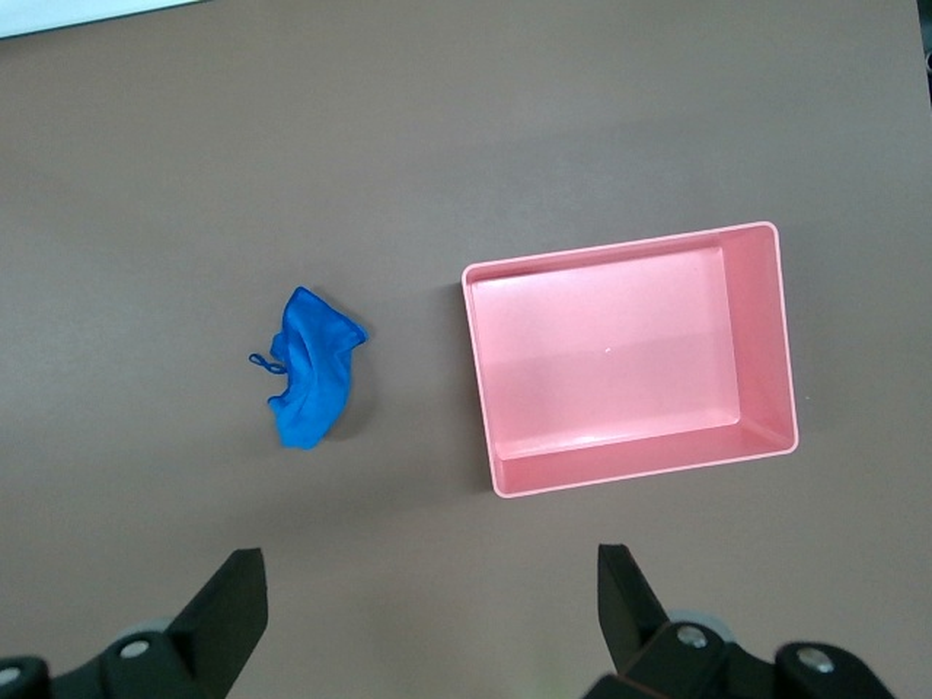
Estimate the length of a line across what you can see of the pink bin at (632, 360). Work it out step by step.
Actual span ≈ 33.3 cm
Edges: (480, 382), (787, 337)
Apparent span = √((787 - 480)² + (382 - 337)²) = 310 px
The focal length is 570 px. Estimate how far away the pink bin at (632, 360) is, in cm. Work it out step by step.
Distance from the camera = focal length × actual span / apparent span = 570 × 33.3 / 310 = 61.2 cm
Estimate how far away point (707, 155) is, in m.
0.652
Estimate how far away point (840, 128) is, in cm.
65.1
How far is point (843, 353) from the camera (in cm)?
67.8
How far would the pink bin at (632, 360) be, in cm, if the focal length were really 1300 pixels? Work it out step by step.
Distance from the camera = focal length × actual span / apparent span = 1300 × 33.3 / 310 = 139.6 cm
